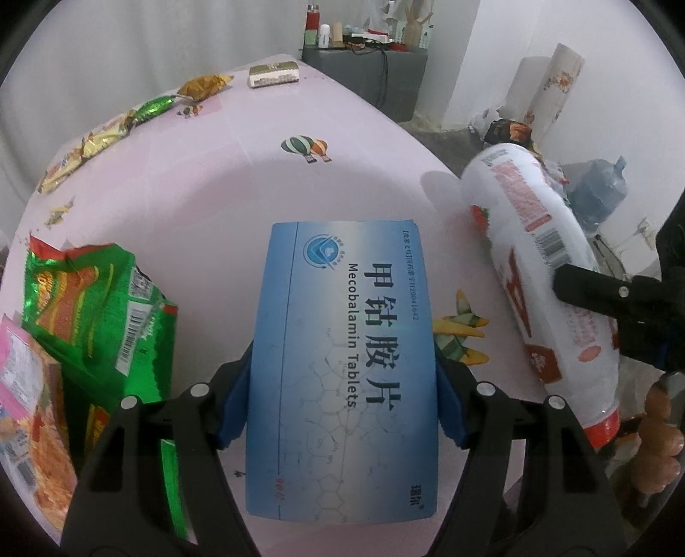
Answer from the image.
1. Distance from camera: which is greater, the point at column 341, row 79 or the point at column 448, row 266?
the point at column 341, row 79
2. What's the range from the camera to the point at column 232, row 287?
0.144 meters
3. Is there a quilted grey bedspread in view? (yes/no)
no
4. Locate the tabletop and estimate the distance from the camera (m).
column 205, row 180, 0.189 meters
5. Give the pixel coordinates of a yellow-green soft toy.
I'd need a view that shows the yellow-green soft toy, and this one doesn't.
